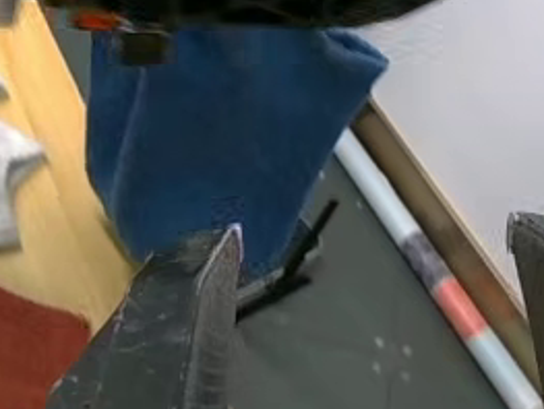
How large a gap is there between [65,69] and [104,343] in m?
0.416

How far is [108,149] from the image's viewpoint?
34.0 cm

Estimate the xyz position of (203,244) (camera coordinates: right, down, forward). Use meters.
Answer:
(-0.008, 0.004, 0.092)

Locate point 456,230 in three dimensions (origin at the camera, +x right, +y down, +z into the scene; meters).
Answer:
(0.285, 0.039, 1.246)

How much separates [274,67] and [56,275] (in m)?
0.162

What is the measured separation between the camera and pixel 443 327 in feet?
4.107

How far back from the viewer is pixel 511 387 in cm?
115.4

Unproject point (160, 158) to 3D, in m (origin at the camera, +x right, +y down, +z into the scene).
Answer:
(-0.042, -0.018, 0.311)

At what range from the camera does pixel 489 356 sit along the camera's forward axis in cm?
117.7

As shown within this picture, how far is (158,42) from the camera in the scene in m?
0.208

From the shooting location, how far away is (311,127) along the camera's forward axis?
0.291m

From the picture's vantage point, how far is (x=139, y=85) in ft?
0.967

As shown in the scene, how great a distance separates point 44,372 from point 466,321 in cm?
95.3

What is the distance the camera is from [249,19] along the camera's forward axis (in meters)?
0.203

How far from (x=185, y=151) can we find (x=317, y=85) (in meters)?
0.061

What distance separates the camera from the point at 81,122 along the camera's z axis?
1.454ft
